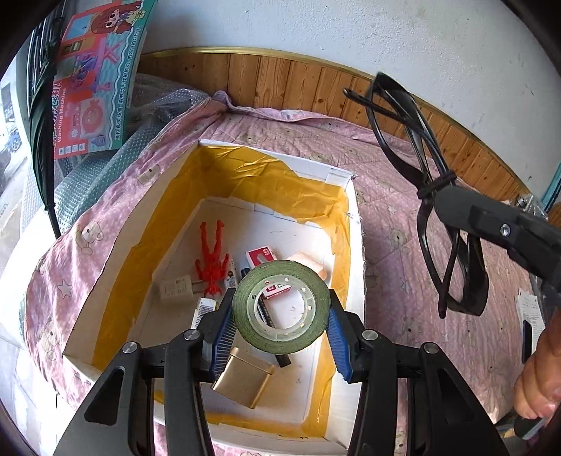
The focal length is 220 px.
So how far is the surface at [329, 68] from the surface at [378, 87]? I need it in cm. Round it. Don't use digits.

fifty-five centimetres

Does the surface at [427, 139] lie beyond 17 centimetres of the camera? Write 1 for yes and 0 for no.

0

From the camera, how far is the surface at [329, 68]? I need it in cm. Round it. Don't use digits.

forty-six centimetres

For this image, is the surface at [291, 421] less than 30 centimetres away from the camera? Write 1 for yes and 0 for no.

1

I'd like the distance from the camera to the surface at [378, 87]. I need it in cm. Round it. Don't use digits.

nine centimetres

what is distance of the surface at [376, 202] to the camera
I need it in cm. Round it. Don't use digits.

forty-four centimetres

